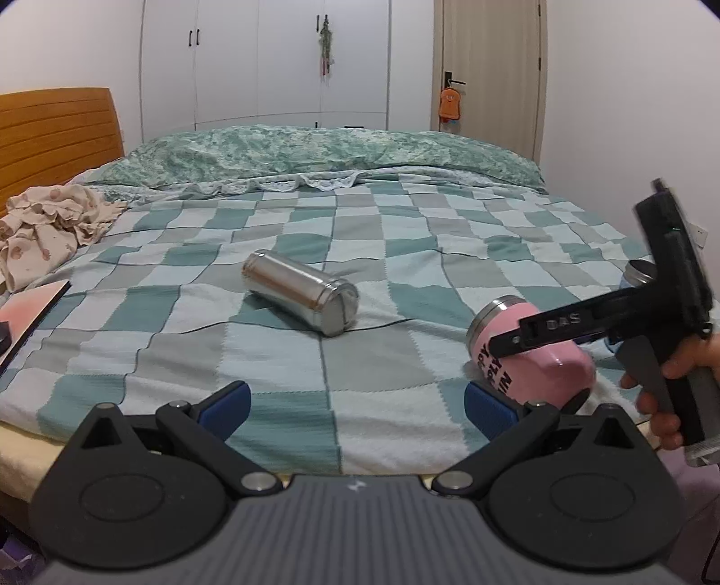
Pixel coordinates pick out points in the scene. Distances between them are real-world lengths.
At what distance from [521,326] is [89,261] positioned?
2.522ft

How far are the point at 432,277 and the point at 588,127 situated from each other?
216.9cm

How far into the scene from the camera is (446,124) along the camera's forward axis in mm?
2075

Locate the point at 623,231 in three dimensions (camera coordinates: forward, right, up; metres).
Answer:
(1.552, 1.593, 0.422)

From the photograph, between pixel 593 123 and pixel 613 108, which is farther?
pixel 593 123

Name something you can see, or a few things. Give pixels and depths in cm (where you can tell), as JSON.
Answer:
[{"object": "checked bedspread", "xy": [280, 359], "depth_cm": 32.4}, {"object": "pink cup", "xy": [531, 355], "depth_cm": 22.2}, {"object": "flat pink card", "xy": [32, 311]}, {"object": "steel canister", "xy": [302, 290], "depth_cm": 36.3}]

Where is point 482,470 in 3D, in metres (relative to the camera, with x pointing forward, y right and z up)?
(0.065, 0.027, -0.038)

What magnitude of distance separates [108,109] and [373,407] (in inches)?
84.25

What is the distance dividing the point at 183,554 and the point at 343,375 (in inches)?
10.90

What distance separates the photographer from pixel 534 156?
223.3cm

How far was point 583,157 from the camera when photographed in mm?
1792

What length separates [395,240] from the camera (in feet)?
2.034

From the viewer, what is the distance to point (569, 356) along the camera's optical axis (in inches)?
7.98

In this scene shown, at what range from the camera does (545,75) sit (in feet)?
6.183

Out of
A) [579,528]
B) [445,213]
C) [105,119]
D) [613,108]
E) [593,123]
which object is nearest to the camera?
[579,528]

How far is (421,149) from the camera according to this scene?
3.486 feet

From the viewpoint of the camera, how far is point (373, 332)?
14.83 inches

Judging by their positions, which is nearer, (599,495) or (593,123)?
(599,495)
